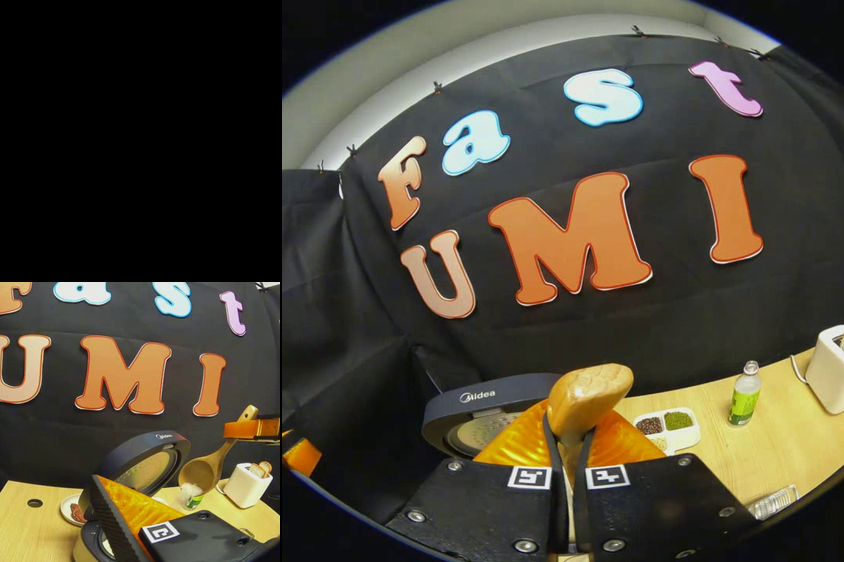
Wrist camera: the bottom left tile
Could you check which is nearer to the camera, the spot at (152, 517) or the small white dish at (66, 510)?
The spot at (152, 517).
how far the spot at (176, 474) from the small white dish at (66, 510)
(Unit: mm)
569 millimetres.
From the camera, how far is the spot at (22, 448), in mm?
773 millimetres.
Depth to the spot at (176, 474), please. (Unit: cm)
101.1 centimetres.
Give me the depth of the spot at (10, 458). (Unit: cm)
78.7 centimetres.
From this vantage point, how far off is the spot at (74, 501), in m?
0.720 metres.
